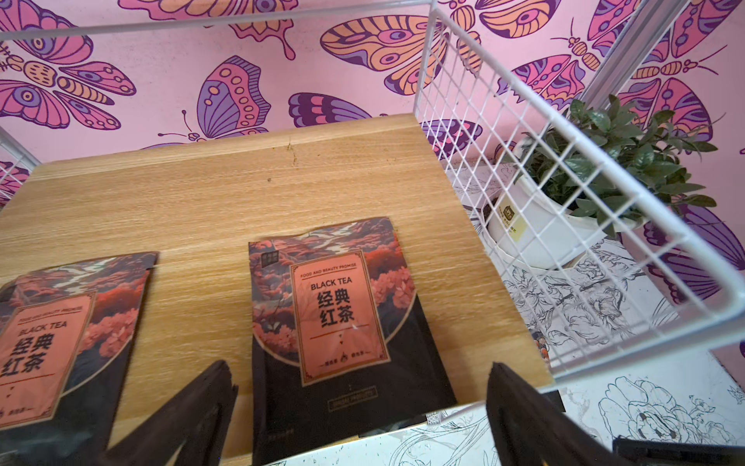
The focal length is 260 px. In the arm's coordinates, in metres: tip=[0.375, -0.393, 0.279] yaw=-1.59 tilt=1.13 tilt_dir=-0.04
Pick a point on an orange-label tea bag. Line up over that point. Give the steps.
Orange-label tea bag: pixel (340, 332)
Where the gripper would land: (360, 381)
Error right in the image ≈ -0.008 m
Error up in the image ≈ 0.017 m
Image right, in the arm's axes = (cos(yaw), sin(yaw)) = (cos(-1.59), sin(-1.59)) = (-0.019, -1.000)
Image up, in the arm's axes = (-sin(yaw), cos(yaw)) = (1.000, -0.019)
Move = error right * image right + error up * image up = -0.008 * (-0.019, -1.000) + 0.017 * (1.000, -0.019) = (0.017, 0.008) m
Target = tip + move = (0.375, -0.393) + (0.017, 0.008) = (0.392, -0.385) m
Length of the move = sqrt(0.017^2 + 0.008^2) = 0.019 m
Lined up to begin with (within 0.02 m)? 0.019 < 0.02, so yes
